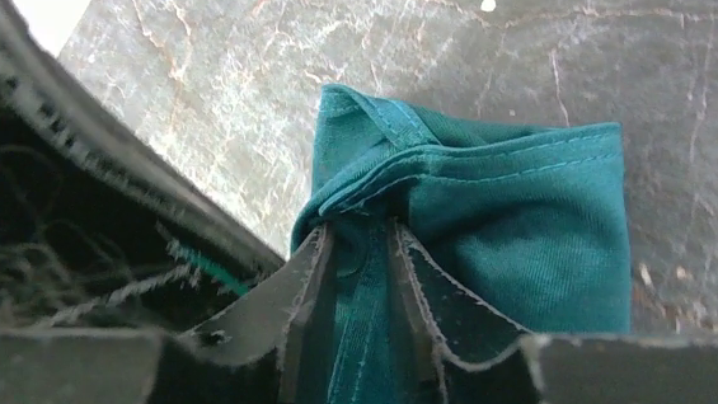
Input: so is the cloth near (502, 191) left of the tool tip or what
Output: no
